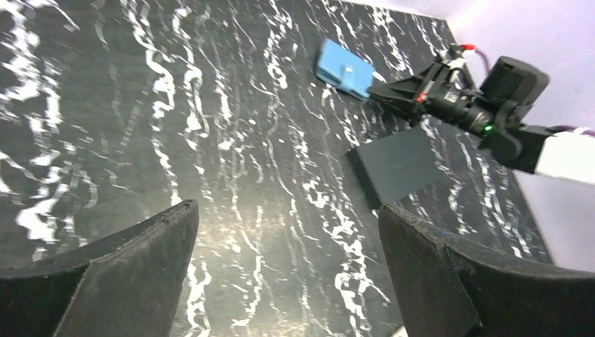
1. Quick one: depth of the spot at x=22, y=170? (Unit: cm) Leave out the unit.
29.3
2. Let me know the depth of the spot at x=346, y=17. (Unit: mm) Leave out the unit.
593
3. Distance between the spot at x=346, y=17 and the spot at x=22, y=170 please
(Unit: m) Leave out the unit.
0.564
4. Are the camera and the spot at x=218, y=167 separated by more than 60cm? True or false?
False.
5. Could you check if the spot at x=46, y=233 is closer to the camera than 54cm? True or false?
True.
